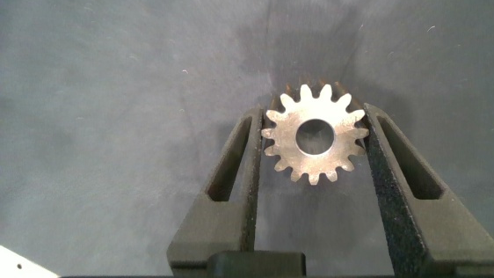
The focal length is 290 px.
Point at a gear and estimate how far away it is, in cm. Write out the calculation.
Location: (325, 110)
Edge pixels: (315, 98), (315, 184)
Apparent span = 184 - 98 = 86 px
Actual span ~ 3.6 cm
Distance from the camera = focal length * actual span / apparent span = 290 * 3.6 / 86 = 12.1 cm
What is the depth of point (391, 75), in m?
0.144
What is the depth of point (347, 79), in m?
0.146
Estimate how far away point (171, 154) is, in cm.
16.8
